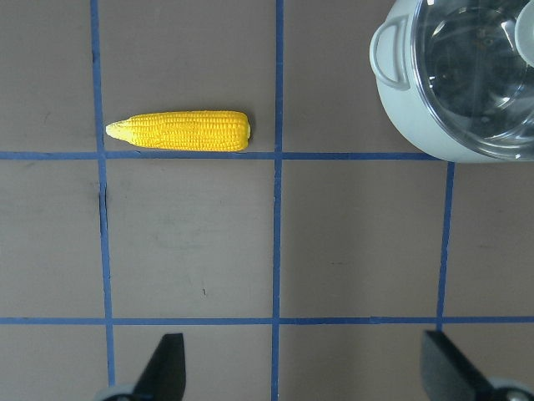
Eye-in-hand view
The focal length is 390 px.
> Please say if the corn is on the left or right of the tool.
left
> How much more must the gripper move forward for its fingers to be level with the lid? A rough figure will do.
~33 centimetres
> Can you confirm the lid lies to the right of the end effector? Yes or no?
yes
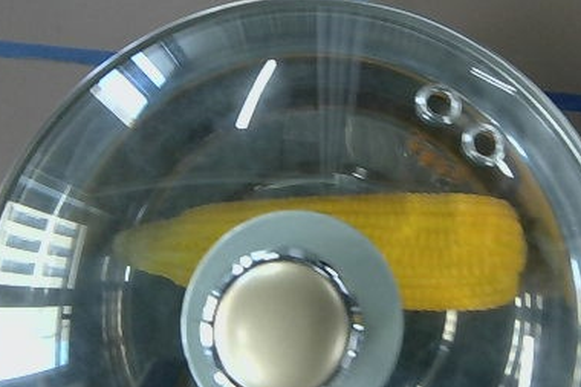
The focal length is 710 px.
> Please say if the lid is on the left or right of the tool.
left
> How much more must the gripper move forward for its fingers to be level with the lid? A rough figure will do.
~6 centimetres
> Can you confirm the corn lies to the right of the end effector? Yes or no?
yes
